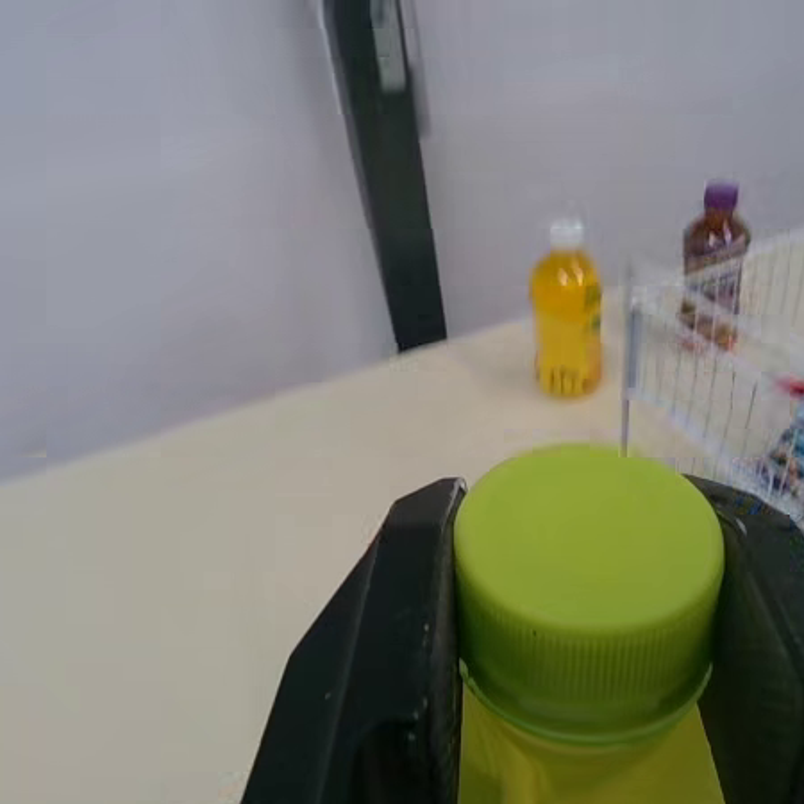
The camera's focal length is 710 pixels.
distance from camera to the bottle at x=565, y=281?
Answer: 58.0 centimeters from the camera.
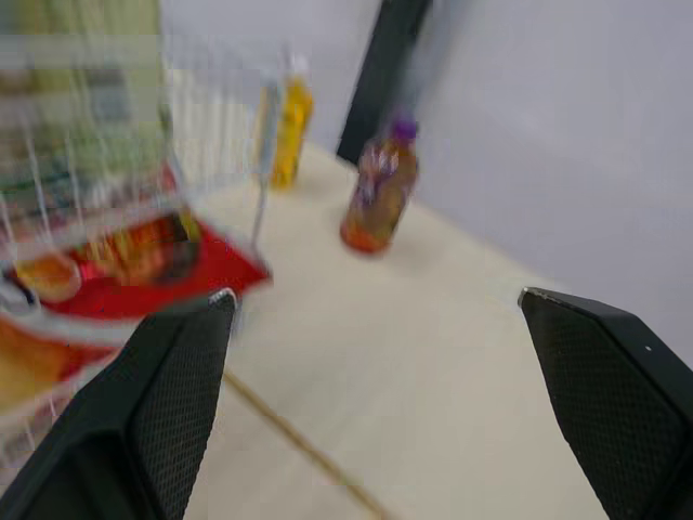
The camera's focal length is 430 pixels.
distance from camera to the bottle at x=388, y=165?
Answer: 41.1 centimeters from the camera.
